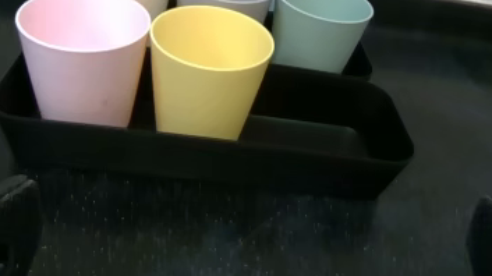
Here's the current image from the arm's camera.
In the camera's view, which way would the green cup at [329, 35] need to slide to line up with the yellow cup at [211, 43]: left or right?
left
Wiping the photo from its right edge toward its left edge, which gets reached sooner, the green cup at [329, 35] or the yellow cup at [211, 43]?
the green cup
